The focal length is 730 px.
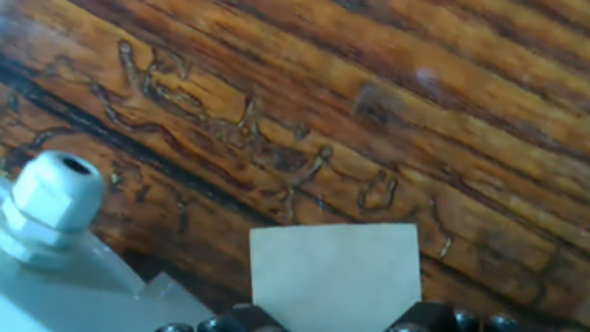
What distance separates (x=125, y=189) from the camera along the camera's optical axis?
16.89 inches

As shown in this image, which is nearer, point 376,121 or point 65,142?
point 376,121

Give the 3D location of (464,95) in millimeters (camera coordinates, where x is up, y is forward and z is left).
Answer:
(38, 394, -92)

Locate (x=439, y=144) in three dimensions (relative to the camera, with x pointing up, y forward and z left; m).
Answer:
(0.012, 0.400, -0.080)

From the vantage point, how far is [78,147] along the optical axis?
42.9 cm

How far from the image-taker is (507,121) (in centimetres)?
39.3

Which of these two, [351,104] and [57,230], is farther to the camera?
[351,104]

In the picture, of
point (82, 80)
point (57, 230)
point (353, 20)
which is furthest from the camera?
point (82, 80)

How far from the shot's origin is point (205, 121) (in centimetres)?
41.7

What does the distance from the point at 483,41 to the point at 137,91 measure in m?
0.195

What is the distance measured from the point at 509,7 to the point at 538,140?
0.074 meters

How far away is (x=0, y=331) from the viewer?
0.239 m

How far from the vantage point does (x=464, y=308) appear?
0.411 metres

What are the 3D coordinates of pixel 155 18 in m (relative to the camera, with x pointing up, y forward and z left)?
(0.082, 0.412, 0.078)

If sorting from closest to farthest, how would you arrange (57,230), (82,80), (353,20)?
(57,230) → (353,20) → (82,80)

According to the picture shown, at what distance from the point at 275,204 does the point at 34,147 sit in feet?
0.463

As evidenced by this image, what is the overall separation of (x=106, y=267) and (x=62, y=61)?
17.4 centimetres

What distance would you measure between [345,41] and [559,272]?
173mm

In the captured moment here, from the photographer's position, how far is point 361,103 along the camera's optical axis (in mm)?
403

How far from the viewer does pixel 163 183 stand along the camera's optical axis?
0.425 m

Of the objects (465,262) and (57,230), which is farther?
(465,262)

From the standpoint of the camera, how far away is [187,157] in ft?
1.382

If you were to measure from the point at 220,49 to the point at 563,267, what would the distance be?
0.225 metres
